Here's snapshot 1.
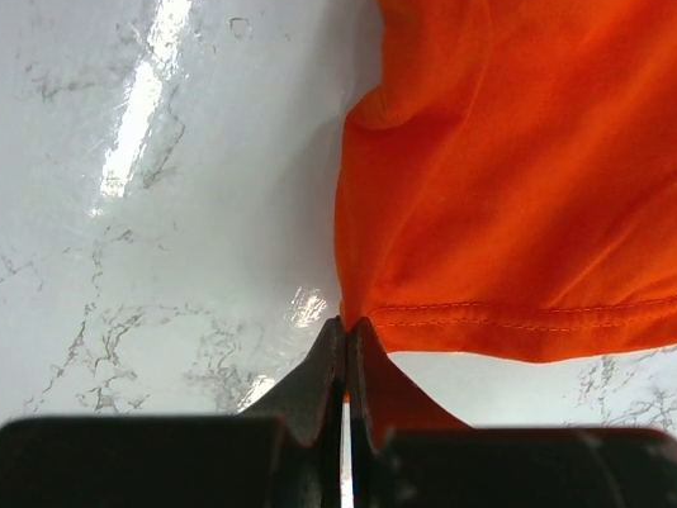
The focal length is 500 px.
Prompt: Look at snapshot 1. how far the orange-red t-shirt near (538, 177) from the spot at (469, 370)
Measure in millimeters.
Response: 78 millimetres.

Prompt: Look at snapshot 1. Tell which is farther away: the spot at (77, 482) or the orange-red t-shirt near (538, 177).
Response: The orange-red t-shirt near (538, 177).

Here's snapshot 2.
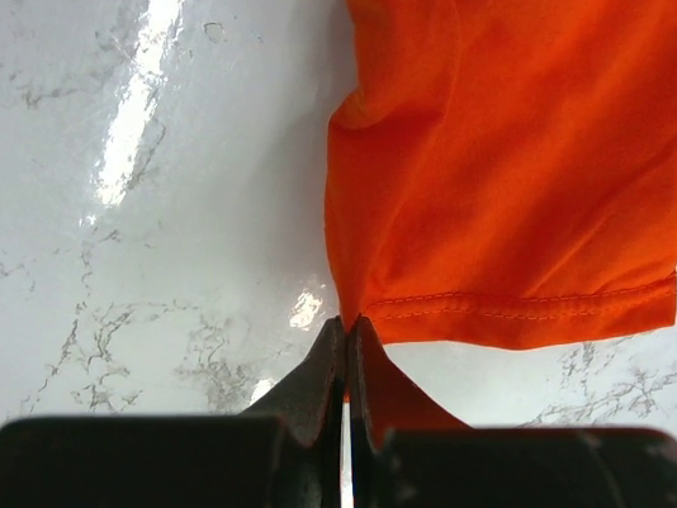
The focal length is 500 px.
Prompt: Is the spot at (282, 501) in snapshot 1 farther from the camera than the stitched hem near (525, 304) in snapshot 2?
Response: No.

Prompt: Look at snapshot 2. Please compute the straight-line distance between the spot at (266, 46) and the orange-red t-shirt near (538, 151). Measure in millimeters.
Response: 86 millimetres.

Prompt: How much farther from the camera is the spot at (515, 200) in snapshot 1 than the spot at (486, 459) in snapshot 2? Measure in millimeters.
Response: 116 millimetres.

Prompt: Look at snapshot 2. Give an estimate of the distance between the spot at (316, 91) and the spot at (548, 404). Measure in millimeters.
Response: 163 millimetres.

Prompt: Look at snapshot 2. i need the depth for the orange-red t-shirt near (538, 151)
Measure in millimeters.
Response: 152 millimetres.

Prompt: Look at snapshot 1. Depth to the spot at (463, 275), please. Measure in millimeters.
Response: 158 millimetres.

